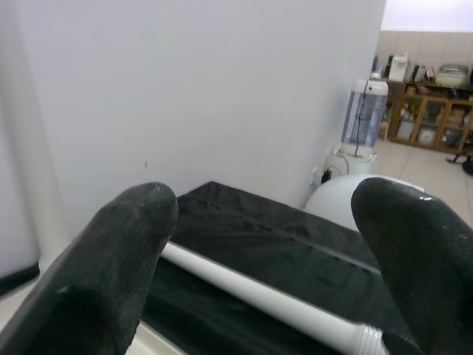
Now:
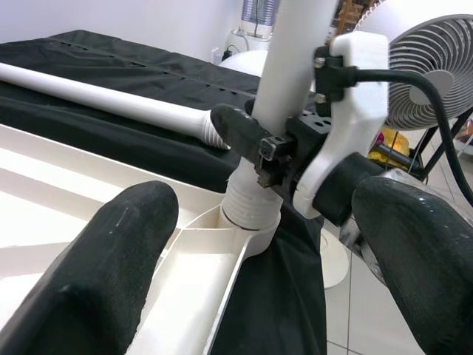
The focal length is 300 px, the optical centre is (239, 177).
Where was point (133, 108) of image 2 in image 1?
[281, 315]
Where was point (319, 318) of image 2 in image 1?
out of view
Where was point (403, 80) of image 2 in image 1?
out of view
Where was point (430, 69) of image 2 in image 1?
out of view
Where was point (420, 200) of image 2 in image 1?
on the gripper
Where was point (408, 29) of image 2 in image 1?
out of view
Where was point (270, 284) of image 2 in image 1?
out of view
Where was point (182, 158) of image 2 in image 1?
out of view
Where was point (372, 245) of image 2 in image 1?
on the gripper
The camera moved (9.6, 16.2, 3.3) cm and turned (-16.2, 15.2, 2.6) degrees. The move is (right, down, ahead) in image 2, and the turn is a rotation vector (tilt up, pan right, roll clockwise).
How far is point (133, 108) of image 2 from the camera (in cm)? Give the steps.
Match in image 1: (281, 315)
Lens distortion: small
Corrected for the turn = (281, 315) rotated by (16.2, -15.2, -2.6) degrees = (204, 221)
Parallax in y = 221 − 108 = 113 px
Pixels from centre = 221 − 177 = 44 px
Depth = (focal length × move down − pixels from centre × move ahead) ÷ parallax = (300 × 16.2 − 44 × 3.3) ÷ 113 = (4860 − 145.2) ÷ 113 = 4714.8 ÷ 113 = 41.7 cm
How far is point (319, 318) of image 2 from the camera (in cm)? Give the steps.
Match in image 1: out of view, so can't triangulate
Depth by eye ≈ 26.6 cm
